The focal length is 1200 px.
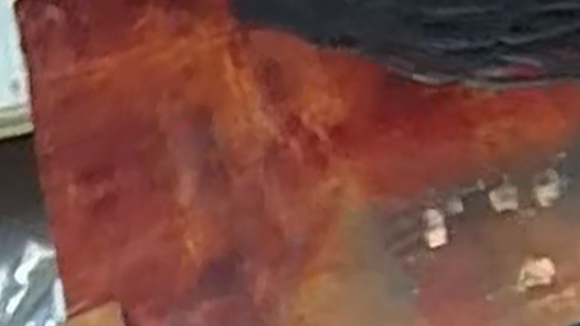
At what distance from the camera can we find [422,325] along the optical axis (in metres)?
0.55

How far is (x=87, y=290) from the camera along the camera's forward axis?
1.973 ft

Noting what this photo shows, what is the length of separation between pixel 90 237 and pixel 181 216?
4.7cm

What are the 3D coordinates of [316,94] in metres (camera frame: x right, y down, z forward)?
(0.014, -0.037, 0.642)

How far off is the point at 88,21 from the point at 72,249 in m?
0.15

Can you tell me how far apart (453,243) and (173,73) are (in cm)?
19.2

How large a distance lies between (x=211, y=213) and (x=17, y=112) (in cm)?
25.9

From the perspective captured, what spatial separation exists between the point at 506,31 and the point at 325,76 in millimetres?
100

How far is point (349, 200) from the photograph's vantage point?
0.60 meters

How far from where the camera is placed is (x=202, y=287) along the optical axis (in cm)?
58.8

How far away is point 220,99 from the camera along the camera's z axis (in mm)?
658

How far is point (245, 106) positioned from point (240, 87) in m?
0.01

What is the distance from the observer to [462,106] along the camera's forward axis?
618 millimetres

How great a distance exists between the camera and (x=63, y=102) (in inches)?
26.76

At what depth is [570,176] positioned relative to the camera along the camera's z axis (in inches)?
22.93

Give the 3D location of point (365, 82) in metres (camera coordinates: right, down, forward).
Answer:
(0.040, -0.043, 0.633)

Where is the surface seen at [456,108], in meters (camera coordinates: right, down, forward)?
(0.086, -0.028, 0.618)

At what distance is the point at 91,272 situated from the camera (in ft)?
2.00
